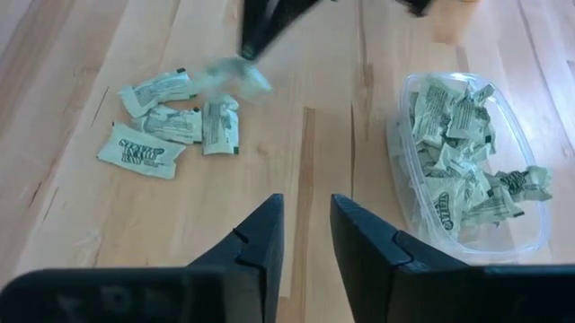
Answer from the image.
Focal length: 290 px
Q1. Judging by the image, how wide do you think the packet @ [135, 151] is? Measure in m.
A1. 0.029 metres.

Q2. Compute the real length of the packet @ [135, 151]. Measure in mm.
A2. 53 millimetres.

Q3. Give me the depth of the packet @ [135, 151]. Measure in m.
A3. 0.214 metres.

